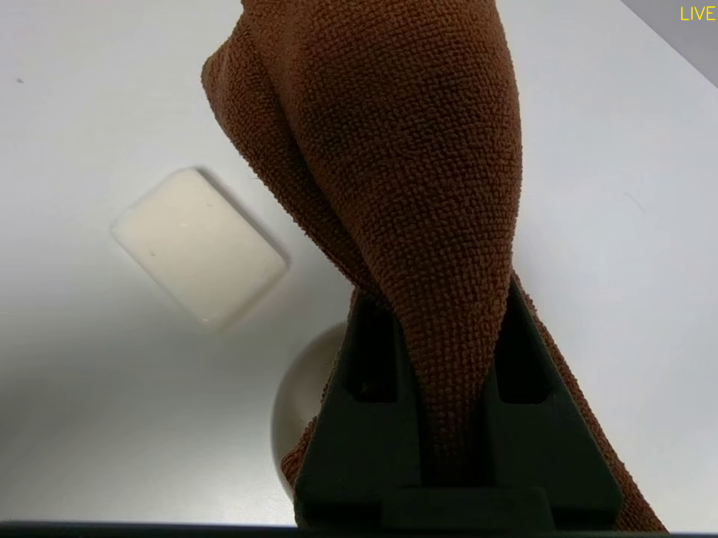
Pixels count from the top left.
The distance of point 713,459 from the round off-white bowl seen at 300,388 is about 30.0 cm.
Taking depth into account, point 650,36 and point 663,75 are 3.7 cm apart.
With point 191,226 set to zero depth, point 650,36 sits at 12.8 cm.
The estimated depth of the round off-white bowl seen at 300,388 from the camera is 24.7 cm.
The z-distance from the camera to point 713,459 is 32.6 cm.
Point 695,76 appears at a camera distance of 40.7 cm.
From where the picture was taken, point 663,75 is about 40.8 cm away.
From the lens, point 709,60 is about 38.8 cm away.
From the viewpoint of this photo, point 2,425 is 26.9 cm away.
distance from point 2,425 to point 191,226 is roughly 14.5 cm
